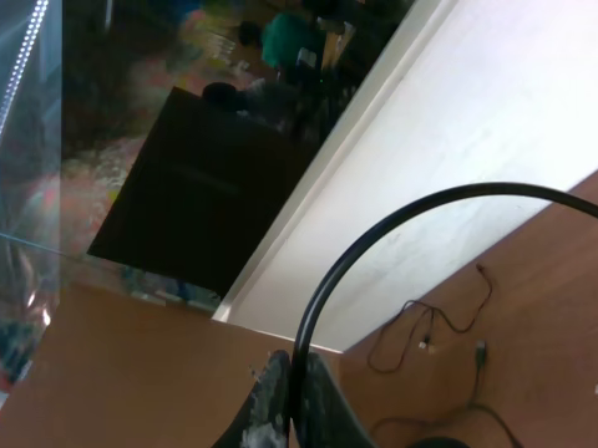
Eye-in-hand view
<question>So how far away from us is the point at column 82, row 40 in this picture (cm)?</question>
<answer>257.7</answer>
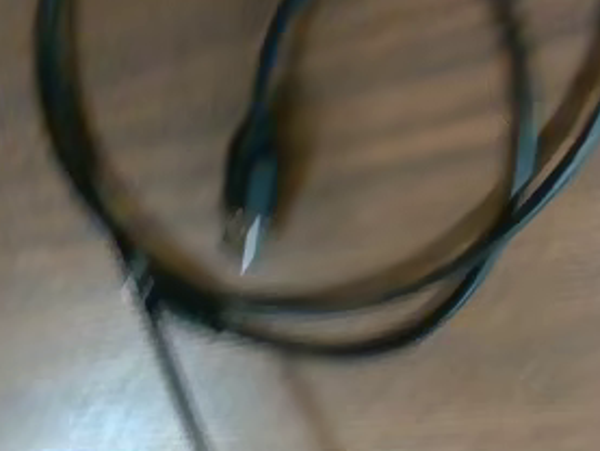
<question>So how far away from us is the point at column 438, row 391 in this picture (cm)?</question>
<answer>17.3</answer>
